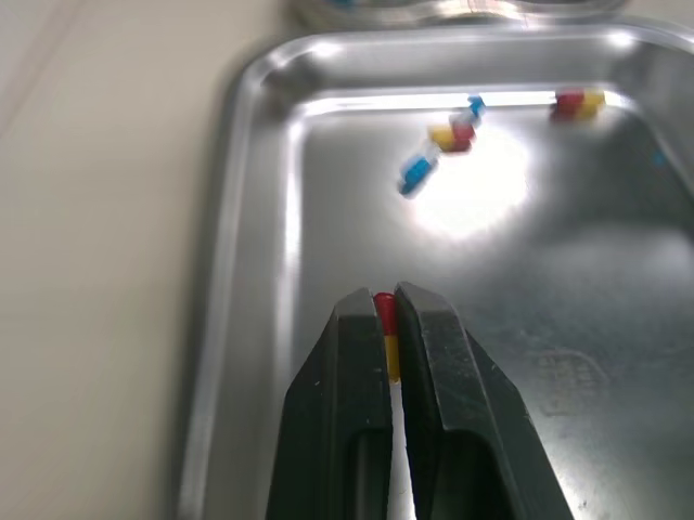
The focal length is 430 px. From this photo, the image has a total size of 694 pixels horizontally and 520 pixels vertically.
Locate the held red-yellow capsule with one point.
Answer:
(387, 337)

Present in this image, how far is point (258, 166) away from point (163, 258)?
0.154 ft

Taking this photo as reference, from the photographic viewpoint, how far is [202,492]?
96 millimetres

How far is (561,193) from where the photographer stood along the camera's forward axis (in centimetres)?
16.0

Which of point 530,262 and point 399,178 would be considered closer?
point 530,262

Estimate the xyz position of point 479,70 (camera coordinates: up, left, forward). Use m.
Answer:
(0.087, -0.058, 0.191)

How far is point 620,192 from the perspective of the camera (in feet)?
0.526

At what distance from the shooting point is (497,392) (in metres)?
0.064

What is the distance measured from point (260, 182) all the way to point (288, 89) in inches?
2.09

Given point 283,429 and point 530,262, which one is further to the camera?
point 530,262

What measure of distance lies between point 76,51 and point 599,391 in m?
0.264

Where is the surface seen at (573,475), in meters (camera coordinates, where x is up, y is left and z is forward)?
(-0.055, -0.058, 0.110)

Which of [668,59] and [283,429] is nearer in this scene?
[283,429]

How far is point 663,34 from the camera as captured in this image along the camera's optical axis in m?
0.182

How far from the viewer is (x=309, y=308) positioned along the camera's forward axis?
0.446ft

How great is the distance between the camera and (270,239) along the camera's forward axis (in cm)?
14.7

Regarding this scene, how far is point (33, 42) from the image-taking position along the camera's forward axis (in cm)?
21.1

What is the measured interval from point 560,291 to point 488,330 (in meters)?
0.029
